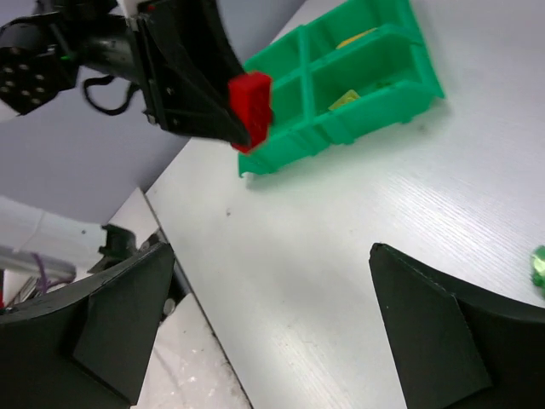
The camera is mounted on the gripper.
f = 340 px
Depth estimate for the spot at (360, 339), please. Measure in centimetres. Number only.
40.3
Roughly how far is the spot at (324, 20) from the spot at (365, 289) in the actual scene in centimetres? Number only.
46.5
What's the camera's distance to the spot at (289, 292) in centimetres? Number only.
48.7
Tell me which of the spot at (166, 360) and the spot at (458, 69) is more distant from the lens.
spot at (166, 360)
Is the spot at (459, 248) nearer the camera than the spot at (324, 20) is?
yes
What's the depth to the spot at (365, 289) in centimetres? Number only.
42.6
